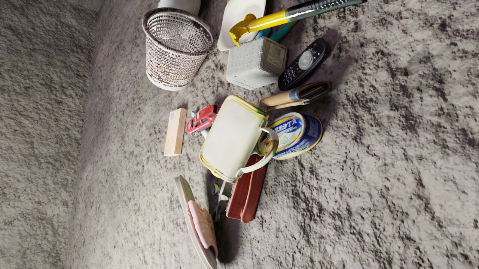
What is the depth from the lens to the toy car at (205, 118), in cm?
95.7
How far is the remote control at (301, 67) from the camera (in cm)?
69.7
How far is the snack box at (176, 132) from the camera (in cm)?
115.9
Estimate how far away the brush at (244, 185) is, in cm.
73.6
